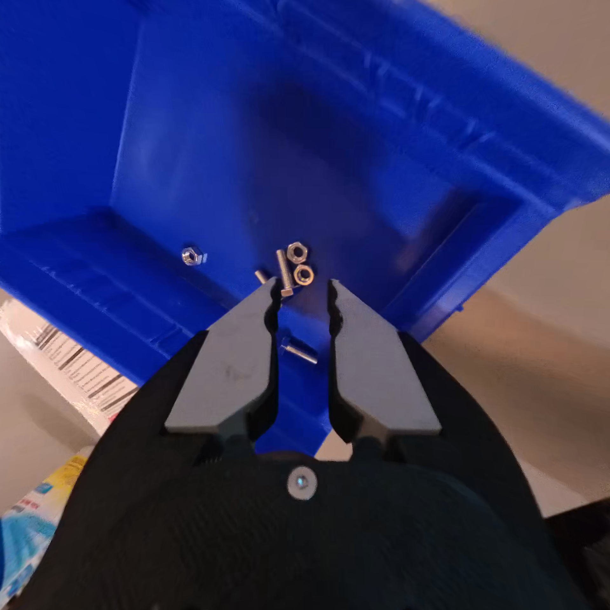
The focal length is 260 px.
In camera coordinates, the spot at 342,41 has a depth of 0.099 m.
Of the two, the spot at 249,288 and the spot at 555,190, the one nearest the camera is the spot at 555,190.
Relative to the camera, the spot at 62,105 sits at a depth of 0.172 m.
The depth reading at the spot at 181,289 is 0.238 m.
